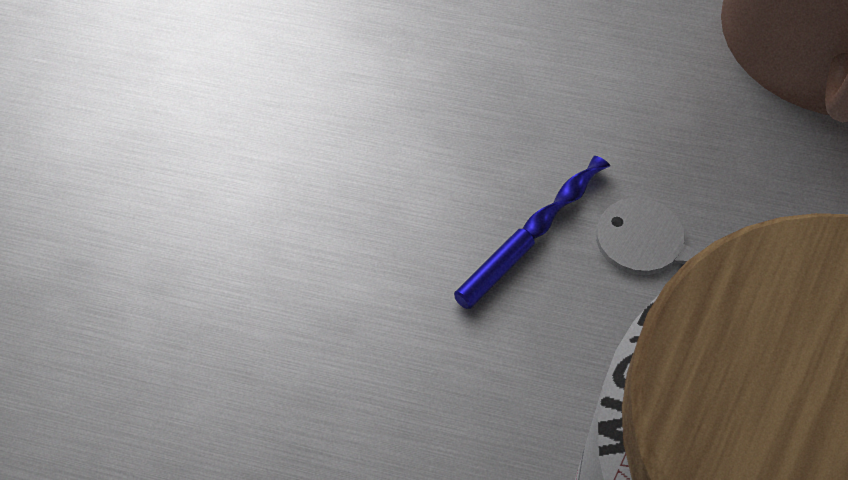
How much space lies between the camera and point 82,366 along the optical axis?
12.92 inches

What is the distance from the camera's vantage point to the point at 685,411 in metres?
0.181

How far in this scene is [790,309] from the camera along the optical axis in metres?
0.191

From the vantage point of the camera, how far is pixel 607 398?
7.99 inches

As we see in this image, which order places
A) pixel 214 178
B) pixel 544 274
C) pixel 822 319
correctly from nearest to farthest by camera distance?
pixel 822 319 → pixel 544 274 → pixel 214 178

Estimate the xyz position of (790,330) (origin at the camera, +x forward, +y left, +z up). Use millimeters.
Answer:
(189, -64, -16)

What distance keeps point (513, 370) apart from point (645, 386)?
0.468ft

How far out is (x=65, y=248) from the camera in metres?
0.351

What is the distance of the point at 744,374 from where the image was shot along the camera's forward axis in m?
0.184

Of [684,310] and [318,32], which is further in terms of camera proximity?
[318,32]

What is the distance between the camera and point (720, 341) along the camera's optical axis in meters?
0.188

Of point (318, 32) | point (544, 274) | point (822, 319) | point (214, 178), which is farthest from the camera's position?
point (318, 32)

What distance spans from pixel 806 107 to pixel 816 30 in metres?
0.036

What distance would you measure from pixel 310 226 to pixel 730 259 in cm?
18.3

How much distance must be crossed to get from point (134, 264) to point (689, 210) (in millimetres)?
182

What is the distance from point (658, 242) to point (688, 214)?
0.057 feet

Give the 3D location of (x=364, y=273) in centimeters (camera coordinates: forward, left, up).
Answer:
(34.4, 1.9, -1.1)

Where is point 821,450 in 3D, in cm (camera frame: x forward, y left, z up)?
(17.7, -6.5, -3.5)

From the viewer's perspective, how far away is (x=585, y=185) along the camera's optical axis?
356 millimetres

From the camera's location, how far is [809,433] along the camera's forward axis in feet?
0.586

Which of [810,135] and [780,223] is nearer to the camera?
[780,223]

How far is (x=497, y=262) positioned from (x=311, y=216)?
65 millimetres
